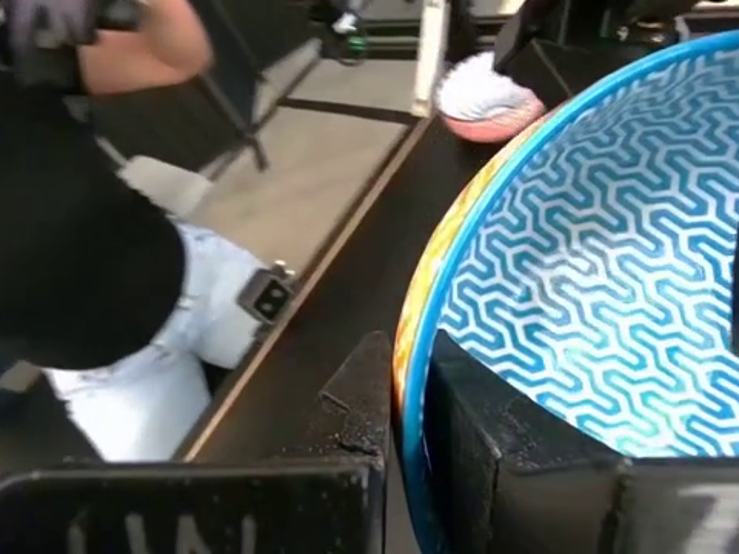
is pixel <339, 337> further away than 10 in from cam
Answer: yes
Determine the additional camera distance of pixel <330, 368> over pixel <524, 440>.
Answer: about 16.5 in
Looking at this photo, what's the depth of pixel <417, 139>?
Answer: about 23.9 in
I want the one farther from the camera, pixel <399, 159> or pixel <248, 193>.
Answer: pixel <248, 193>
Can you estimate how far pixel <399, 159> is from pixel <339, 337>?
Answer: about 9.3 in
